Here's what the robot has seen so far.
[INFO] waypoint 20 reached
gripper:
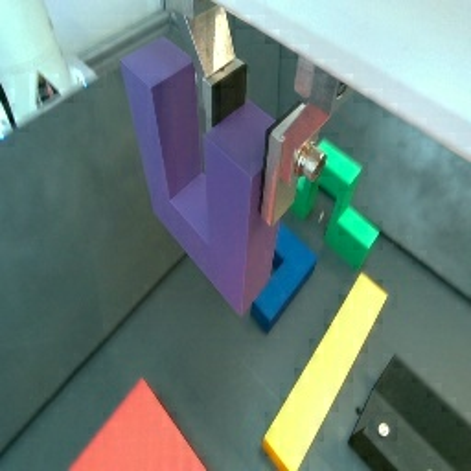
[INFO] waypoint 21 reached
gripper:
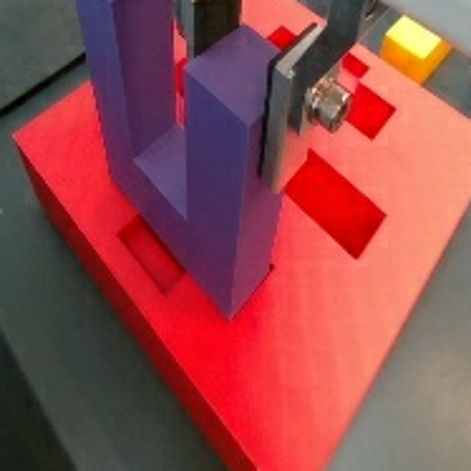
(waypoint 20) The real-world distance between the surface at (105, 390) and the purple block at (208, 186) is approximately 283 millimeters.
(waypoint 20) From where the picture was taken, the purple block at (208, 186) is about 148 millimeters away.
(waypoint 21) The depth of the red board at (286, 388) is 186 millimeters.
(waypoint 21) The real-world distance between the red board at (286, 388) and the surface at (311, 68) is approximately 116 millimeters.
